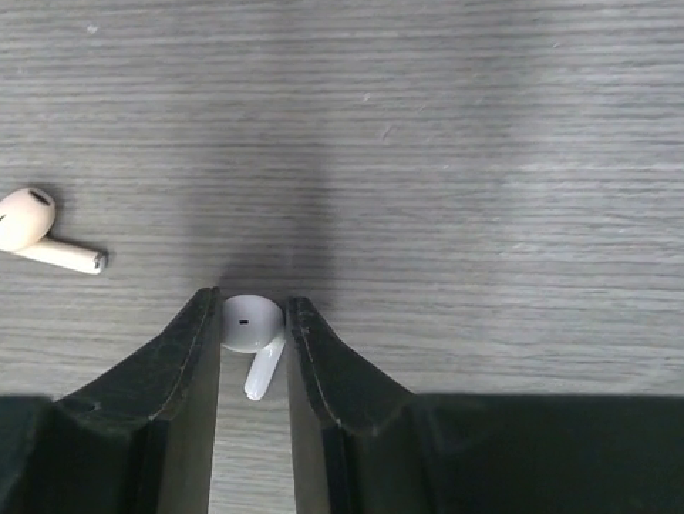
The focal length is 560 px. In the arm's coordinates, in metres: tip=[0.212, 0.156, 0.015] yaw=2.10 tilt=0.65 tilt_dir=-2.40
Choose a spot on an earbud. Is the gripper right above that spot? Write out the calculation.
Earbud: at (252, 318)
Going straight down, the gripper lands at: (251, 312)
Offset right in the picture: about 0.000 m
Offset up in the picture: about 0.000 m
Picture right, in the arm's axes = (cos(yaw), sin(yaw)) = (cos(2.10), sin(2.10)) = (-0.505, 0.863)
Picture up, in the arm's axes = (-sin(yaw), cos(yaw)) = (-0.863, -0.505)
Move = offset right * picture right + offset up * picture up = 0.000 * (-0.505, 0.863) + 0.000 * (-0.863, -0.505) = (0.000, 0.000) m
Target = tip + move = (0.212, 0.156) + (0.000, 0.000) = (0.212, 0.156) m
Length of the move = sqrt(0.000^2 + 0.000^2) = 0.000 m
Lined up (within 0.02 m)? 0.000 < 0.02, so yes
